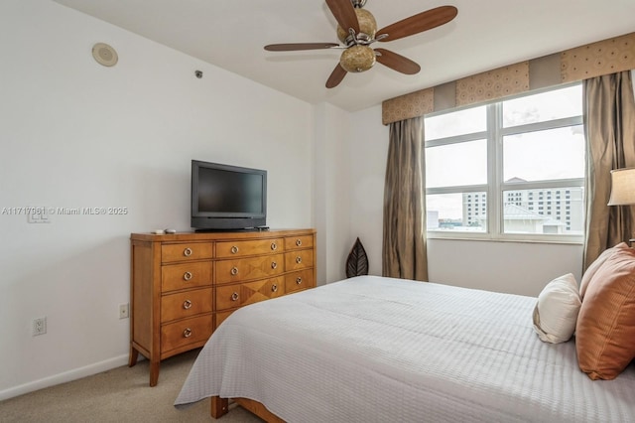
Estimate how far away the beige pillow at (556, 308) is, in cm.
124.9
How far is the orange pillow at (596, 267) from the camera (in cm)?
147.2
